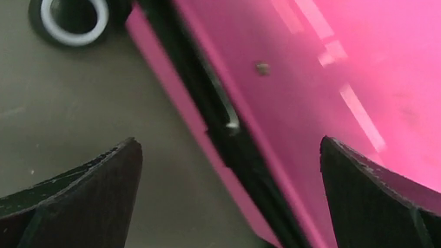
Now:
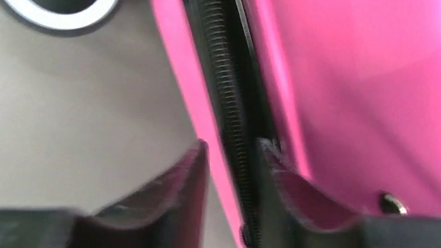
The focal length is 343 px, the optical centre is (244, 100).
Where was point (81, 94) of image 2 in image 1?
[95, 101]
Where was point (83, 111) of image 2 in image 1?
[99, 112]
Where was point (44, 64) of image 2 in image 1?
[71, 86]
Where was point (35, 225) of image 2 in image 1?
on the gripper
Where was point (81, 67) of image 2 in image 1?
[92, 84]
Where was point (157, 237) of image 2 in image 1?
on the gripper
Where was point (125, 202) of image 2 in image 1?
on the gripper
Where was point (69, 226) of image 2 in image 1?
on the gripper
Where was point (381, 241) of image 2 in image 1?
on the gripper
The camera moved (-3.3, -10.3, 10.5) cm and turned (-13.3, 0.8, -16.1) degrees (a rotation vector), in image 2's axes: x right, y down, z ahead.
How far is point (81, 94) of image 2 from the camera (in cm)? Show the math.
In image 1: (95, 101)
Lens distortion: small
Without the rotation = (95, 101) rotated by (13.3, -0.8, 16.1) degrees = (100, -24)
Disparity in y = -24 − 94 = -118 px
Pixels from centre = -24 − 100 = -124 px
Depth = (focal length × move down − pixels from centre × move ahead) / disparity = (343 × (-10.3) − (-124) × 10.5) / (-118) = (-3532.9 − (-1302)) / (-118) = -2230.9 / (-118) = 18.9 cm
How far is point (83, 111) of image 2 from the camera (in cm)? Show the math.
In image 1: (99, 112)
Lens distortion: small
Without the rotation = (99, 112) rotated by (13.3, -0.8, 16.1) degrees = (102, -11)
Disparity in y = -11 − 111 = -122 px
Pixels from centre = -11 − 100 = -111 px
Depth = (focal length × move down − pixels from centre × move ahead) / disparity = (343 × (-10.3) − (-111) × 10.5) / (-122) = (-3532.9 − (-1165.5)) / (-122) = -2367.4 / (-122) = 19.4 cm
